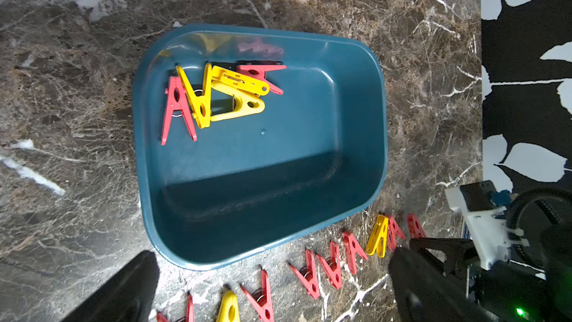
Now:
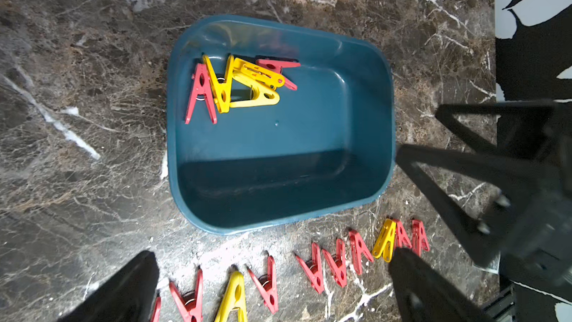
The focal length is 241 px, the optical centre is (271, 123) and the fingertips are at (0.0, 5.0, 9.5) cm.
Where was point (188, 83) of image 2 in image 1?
[162, 99]
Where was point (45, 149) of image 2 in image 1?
out of view
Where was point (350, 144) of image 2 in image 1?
[341, 145]
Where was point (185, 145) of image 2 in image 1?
[162, 168]
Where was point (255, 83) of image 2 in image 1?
[237, 92]
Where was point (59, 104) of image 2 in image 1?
[8, 138]
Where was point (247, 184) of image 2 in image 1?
[236, 200]
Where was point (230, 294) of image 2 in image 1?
[224, 316]
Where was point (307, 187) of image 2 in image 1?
[298, 196]
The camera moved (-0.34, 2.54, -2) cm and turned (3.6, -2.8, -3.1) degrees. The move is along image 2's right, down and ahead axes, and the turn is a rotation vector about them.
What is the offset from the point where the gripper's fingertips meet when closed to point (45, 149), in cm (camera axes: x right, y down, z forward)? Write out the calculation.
Match in image 1: out of view, so can't triangulate
Estimated depth ~ 19.1 cm
Right of the camera = (x - centre x) * depth / focal length = (45 - 271) * 19.1 / 241 = -17.9 cm
Down from the camera = (y - centre y) * depth / focal length = (149 - 123) * 19.1 / 241 = 2.1 cm
From the fingertips = (right, down, depth) - fingertips = (-17.9, 2.1, 19.1) - (0.0, 5.0, 9.5) = (-17.9, -2.9, 9.6) cm
Between the fingers? no
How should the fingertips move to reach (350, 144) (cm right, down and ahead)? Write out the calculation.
Match in image 1: (341, 145)
Lens distortion: small
With the camera's turn undone = (341, 145) rotated by (-3.6, 2.8, 3.1) degrees = (353, 165)
Disparity in y = 165 - 144 = 21 px
Pixels from centre = 165 - 123 = 42 px
Depth = (focal length * move down - pixels from centre * move ahead) / disparity = (241 * 2.54 - 42 * (-2)) / 21 = (612.14 - (-84)) / 21 = 696.14 / 21 = 33.1 cm
Right of the camera = (x - centre x) * depth / focal length = (350 - 271) * 33.1 / 241 = 10.9 cm
Down from the camera = (y - centre y) * depth / focal length = (144 - 123) * 33.1 / 241 = 2.9 cm
From the fingertips = (right, down, depth) - fingertips = (10.9, 2.9, 33.1) - (0.0, 5.0, 9.5) = (10.9, -2.1, 23.6) cm
Between the fingers? no
